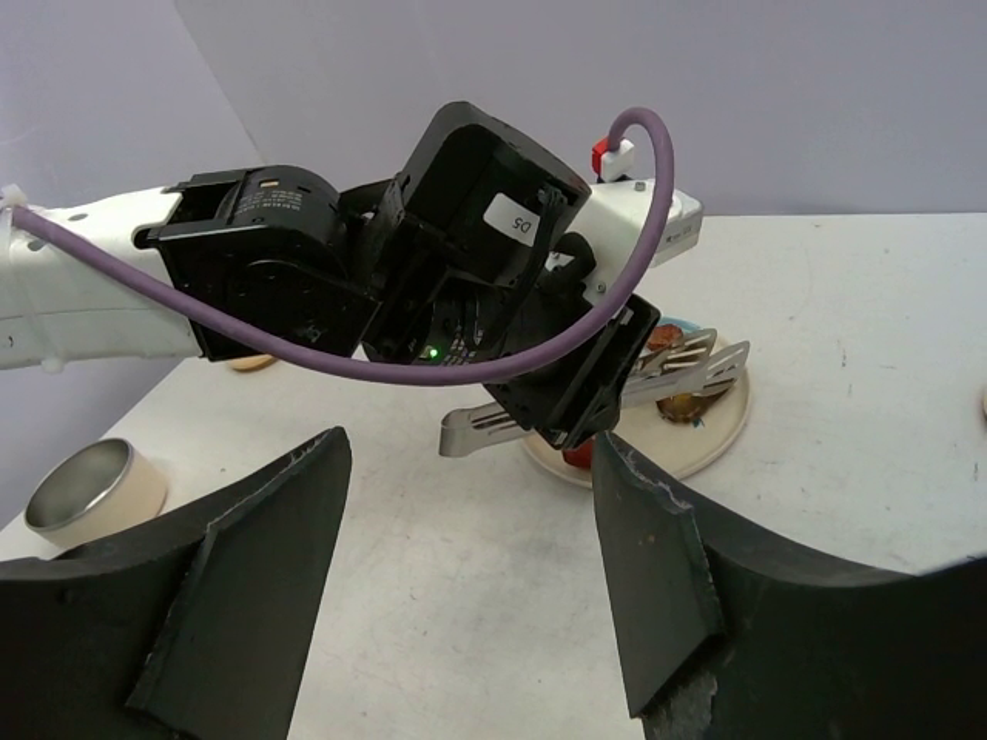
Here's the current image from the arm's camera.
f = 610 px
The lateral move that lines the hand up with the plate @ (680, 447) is 6.2 in right.
